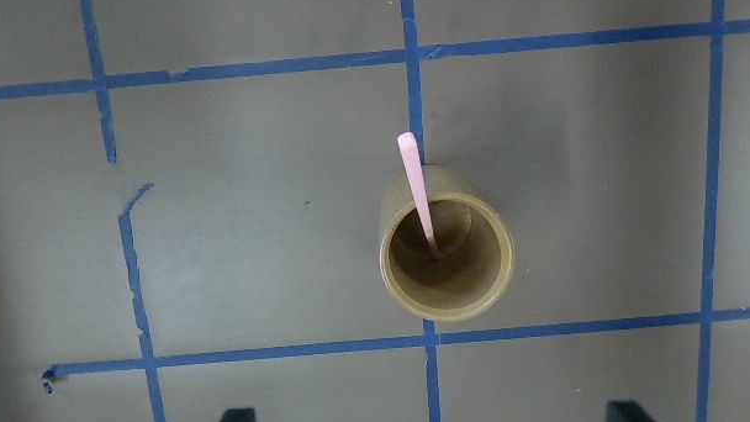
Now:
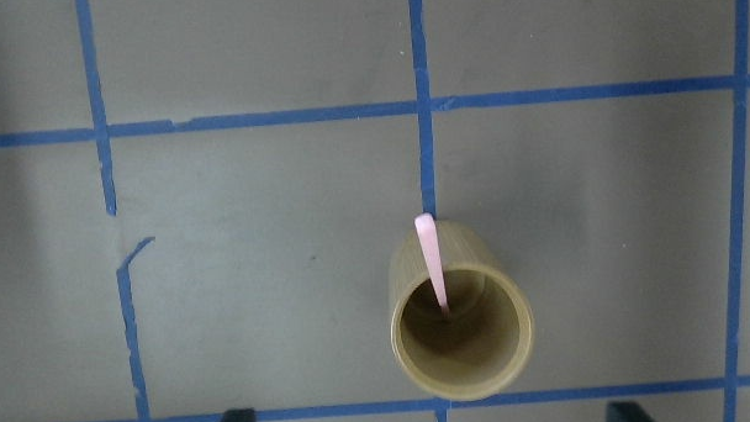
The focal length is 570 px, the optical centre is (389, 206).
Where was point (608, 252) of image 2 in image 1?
[589, 194]
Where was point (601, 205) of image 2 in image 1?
[582, 149]
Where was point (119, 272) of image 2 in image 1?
[120, 217]
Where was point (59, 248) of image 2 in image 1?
[63, 196]
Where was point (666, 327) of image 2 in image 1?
[644, 266]
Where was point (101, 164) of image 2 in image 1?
[101, 114]
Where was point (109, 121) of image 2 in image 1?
[107, 73]
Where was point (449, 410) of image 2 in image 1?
[439, 346]
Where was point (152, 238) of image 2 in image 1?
[151, 185]
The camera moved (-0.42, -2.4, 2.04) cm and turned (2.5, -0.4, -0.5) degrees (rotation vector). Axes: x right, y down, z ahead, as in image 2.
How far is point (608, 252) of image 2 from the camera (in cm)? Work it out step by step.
In image 1: (589, 194)
Lens distortion: small
Corrected for the turn = (589, 194) rotated by (-2.5, 0.4, 0.5) degrees = (593, 221)
Parallax in y = 221 - 252 = -31 px
Pixels from centre = 221 - 206 = 15 px
Depth = (focal length * move down - pixels from centre * move ahead) / parallax = (570 * (-2.4) - 15 * 2.04) / (-31) = (-1368 - 30.6) / (-31) = -1398.6 / (-31) = 45.1 cm
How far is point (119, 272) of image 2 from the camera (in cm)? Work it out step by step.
In image 1: (120, 217)
Lens distortion: small
Corrected for the turn = (120, 217) rotated by (-2.5, 0.4, 0.5) degrees = (124, 240)
Parallax in y = 240 - 272 = -32 px
Pixels from centre = 240 - 206 = 34 px
Depth = (focal length * move down - pixels from centre * move ahead) / parallax = (570 * (-2.4) - 34 * 2.04) / (-32) = (-1368 - 69.36) / (-32) = -1437.36 / (-32) = 44.9 cm
